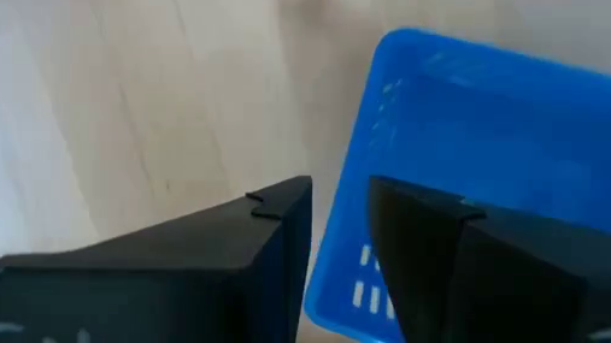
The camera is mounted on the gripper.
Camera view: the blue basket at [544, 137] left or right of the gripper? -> Pretty sure it's right.
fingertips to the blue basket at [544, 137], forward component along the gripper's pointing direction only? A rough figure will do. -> Something like 6 cm.
